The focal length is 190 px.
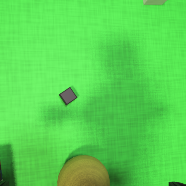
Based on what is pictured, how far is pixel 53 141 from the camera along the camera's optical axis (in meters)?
0.275

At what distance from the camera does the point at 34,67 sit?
277 mm

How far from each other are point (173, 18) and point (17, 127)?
30.7 cm

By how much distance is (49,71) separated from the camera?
11.06 inches

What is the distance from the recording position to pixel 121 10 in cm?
31.2

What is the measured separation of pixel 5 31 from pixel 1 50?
0.092 ft

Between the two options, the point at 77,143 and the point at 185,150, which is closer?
the point at 77,143

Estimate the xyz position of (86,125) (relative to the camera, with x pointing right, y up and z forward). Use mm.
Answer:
(-10, -49, 287)

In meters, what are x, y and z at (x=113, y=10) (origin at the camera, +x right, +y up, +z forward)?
(0.032, 0.132, 0.309)

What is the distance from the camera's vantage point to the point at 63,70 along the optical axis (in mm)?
285

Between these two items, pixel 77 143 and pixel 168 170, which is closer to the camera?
pixel 77 143

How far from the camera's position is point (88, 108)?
0.289 m

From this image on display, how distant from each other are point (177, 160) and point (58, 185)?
197mm

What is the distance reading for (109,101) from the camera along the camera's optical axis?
29.7 centimetres

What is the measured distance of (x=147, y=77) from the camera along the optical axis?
313 mm

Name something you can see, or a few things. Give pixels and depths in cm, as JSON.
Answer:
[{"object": "ball", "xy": [84, 172], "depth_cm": 22.3}, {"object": "cube", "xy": [68, 96], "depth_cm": 26.6}]

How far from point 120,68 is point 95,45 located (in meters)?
0.053
